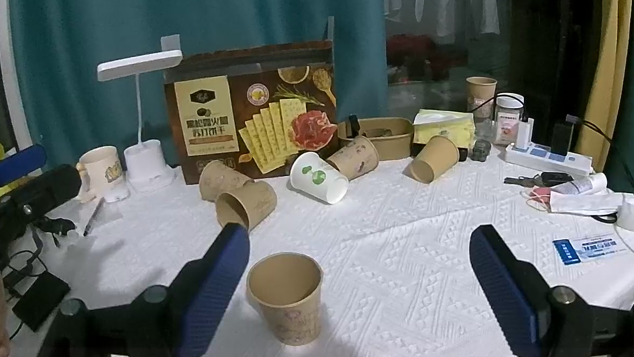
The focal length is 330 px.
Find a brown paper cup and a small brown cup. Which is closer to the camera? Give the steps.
Brown paper cup: at (285, 282), depth ≈ 31.9 cm
Small brown cup: at (250, 202), depth ≈ 45.6 cm
Depths: 31.9 < 45.6
Closer to the camera: brown paper cup
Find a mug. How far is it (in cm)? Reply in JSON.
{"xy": [101, 171], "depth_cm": 53.2}
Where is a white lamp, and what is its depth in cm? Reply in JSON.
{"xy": [149, 173], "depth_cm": 60.9}
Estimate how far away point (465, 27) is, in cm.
141.3
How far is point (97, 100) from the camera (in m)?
0.593
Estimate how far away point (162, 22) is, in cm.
57.9
